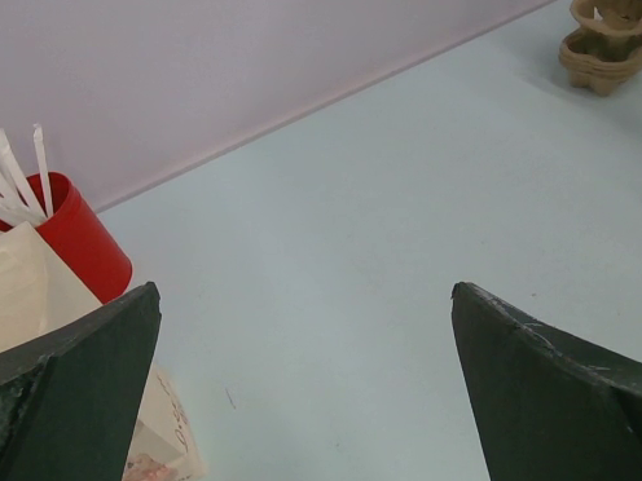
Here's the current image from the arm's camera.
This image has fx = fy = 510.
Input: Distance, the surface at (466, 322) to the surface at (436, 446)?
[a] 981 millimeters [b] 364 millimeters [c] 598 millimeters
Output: b
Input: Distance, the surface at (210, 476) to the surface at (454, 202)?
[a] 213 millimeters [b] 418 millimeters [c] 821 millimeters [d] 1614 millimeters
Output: b
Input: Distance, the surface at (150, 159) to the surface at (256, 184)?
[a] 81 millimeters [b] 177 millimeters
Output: b
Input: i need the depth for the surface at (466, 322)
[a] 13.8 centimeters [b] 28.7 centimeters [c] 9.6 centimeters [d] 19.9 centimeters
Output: a
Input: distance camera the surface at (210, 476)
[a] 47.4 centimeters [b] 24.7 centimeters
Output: a
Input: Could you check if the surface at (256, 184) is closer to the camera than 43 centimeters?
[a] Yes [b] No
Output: b
